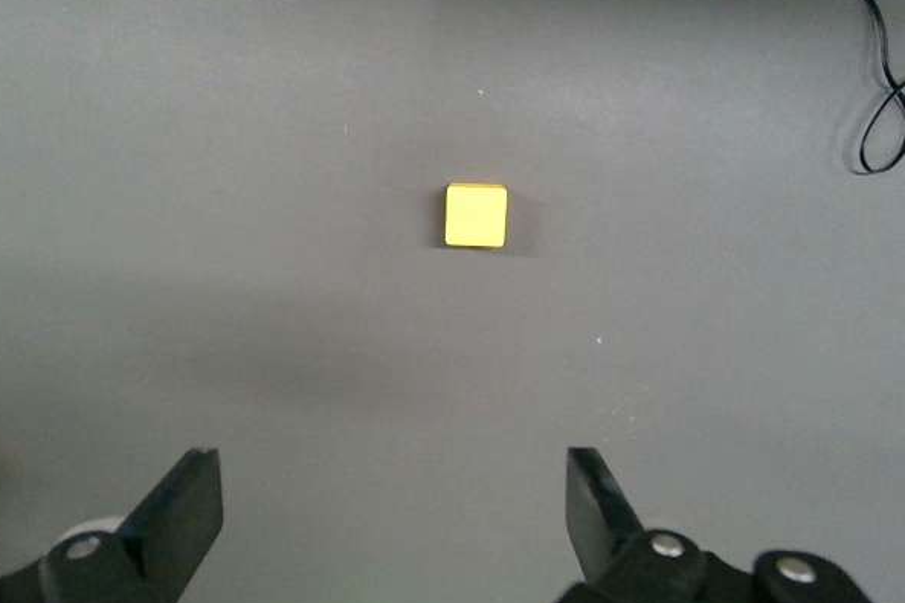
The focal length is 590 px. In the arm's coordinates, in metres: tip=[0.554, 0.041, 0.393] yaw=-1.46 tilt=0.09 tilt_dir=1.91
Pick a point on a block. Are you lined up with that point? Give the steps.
Block: at (476, 216)
Where the gripper would land: (441, 265)
Gap right in the picture ~ 0.033 m
Gap up in the picture ~ 0.050 m
Picture right, in the arm's axes = (cos(yaw), sin(yaw)) = (cos(-1.46), sin(-1.46)) = (0.111, -0.994)
Picture up, in the arm's axes = (-sin(yaw), cos(yaw)) = (0.994, 0.111)
Move = gap right * picture right + gap up * picture up = 0.033 * (0.111, -0.994) + 0.050 * (0.994, 0.111) = (0.053, -0.027) m
Goal = tip + move = (0.554, 0.041) + (0.053, -0.027) = (0.607, 0.014) m
Length of the move = sqrt(0.053**2 + (-0.027)**2) = 0.059 m
Lined up (within 0.02 m)? 0.059 >= 0.02, so no
